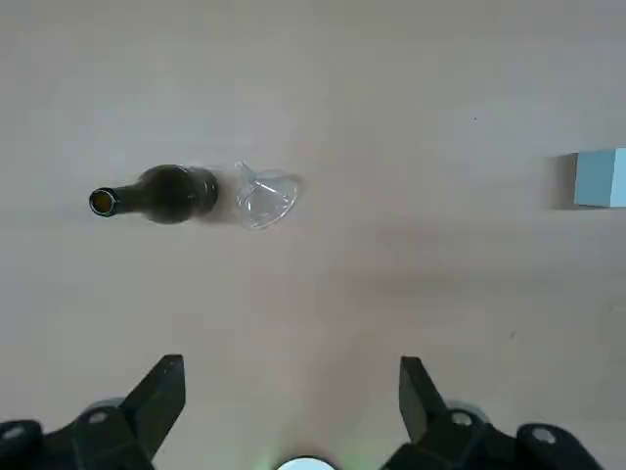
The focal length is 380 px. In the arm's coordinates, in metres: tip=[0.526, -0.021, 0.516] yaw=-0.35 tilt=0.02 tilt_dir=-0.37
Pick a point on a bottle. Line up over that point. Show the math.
Bottle: pixel (156, 195)
Going straight down, the gripper lands at: (309, 231)
Gap right in the image ≈ -0.189 m
Gap up in the image ≈ 0.067 m
Image right, in the arm's axes = (cos(yaw), sin(yaw)) = (cos(-0.35), sin(-0.35)) = (0.939, -0.343)
Image up, in the arm's axes = (-sin(yaw), cos(yaw)) = (0.343, 0.939)
Move = gap right * image right + gap up * image up = -0.189 * (0.939, -0.343) + 0.067 * (0.343, 0.939) = (-0.154, 0.128) m
New position = tip + move = (0.526, -0.021) + (-0.154, 0.128) = (0.372, 0.107) m
Length of the move = sqrt((-0.154)^2 + 0.128^2) = 0.200 m
Lined up already (within 0.02 m)? 0.200 >= 0.02, so no
